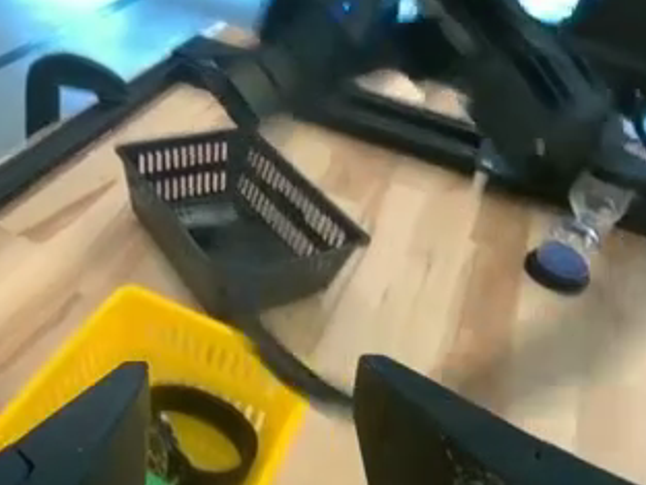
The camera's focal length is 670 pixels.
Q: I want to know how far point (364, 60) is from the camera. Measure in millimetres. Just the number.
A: 271
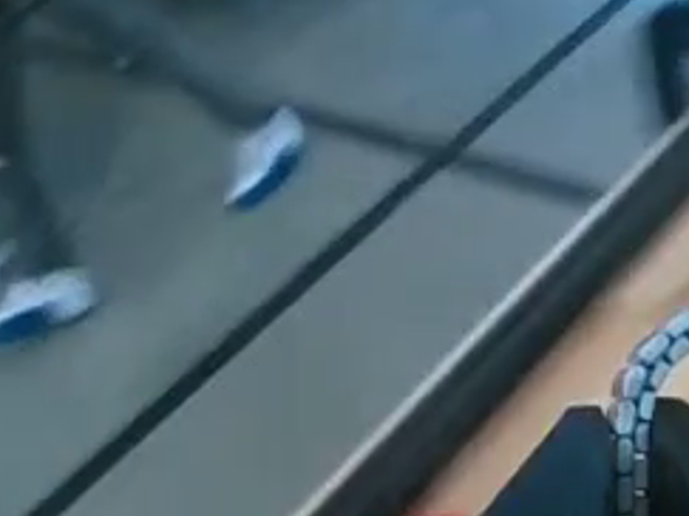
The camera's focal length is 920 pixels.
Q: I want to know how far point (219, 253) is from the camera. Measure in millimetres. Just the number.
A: 2379
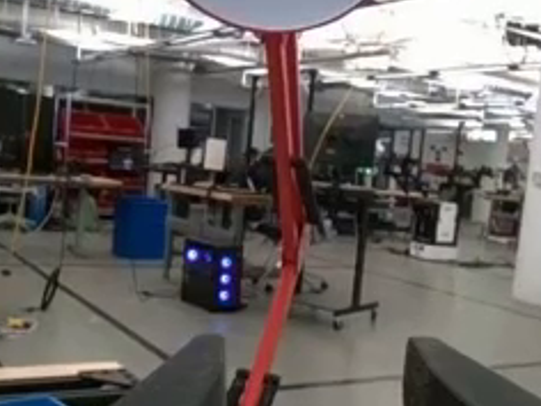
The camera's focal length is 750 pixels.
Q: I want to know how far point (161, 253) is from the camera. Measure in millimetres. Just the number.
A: 5757
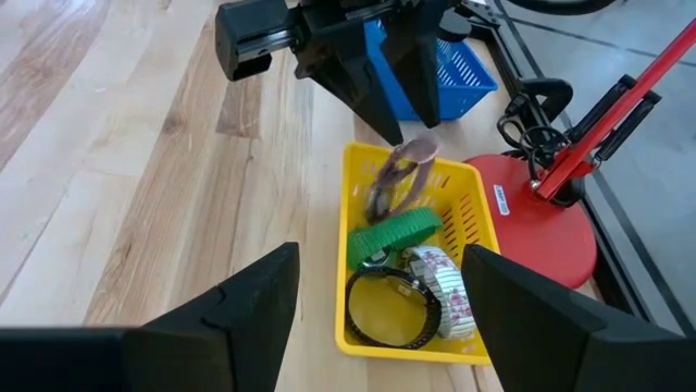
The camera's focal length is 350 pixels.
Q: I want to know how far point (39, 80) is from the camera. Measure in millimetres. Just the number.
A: 303
